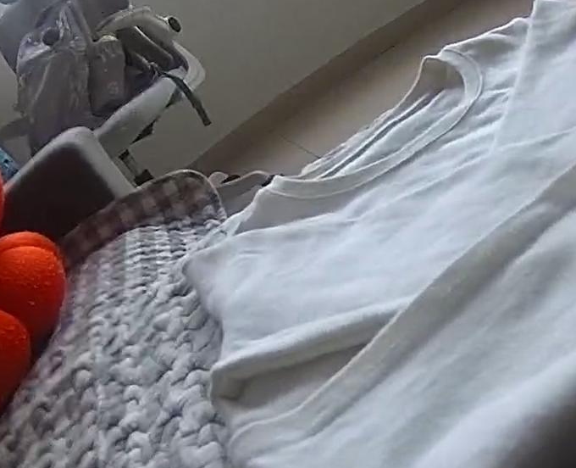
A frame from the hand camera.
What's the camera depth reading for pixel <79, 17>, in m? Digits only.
1.587
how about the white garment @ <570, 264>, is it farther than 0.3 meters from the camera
No
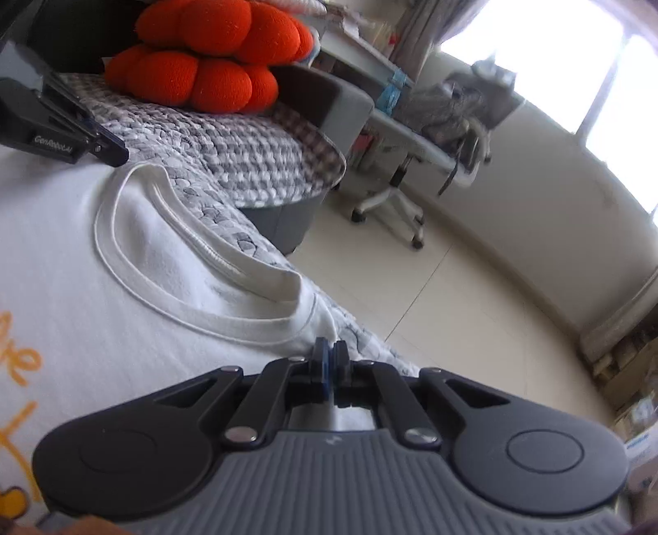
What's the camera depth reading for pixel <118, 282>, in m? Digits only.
0.125
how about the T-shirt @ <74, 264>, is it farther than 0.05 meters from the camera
Yes
